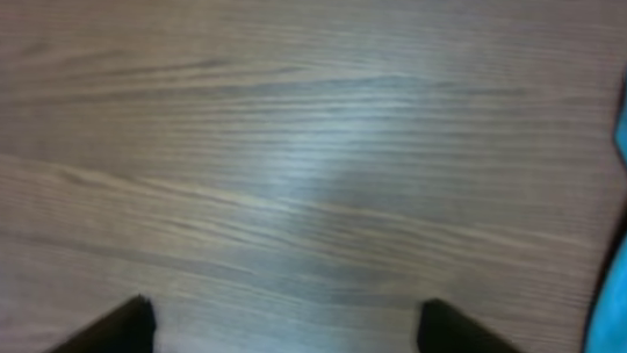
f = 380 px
In which direction and by how much should the end effector translate sideways to align with the light blue garment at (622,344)? Roughly is fine. -> Right by 27 cm
Please estimate how far the light blue garment lies ahead of the gripper tips along its pointing axis. Roughly is fine. -> 15 cm
by how far is the light blue garment above or below the gripper axis in the wrist cam image
Roughly is fine. -> Down by 17 cm
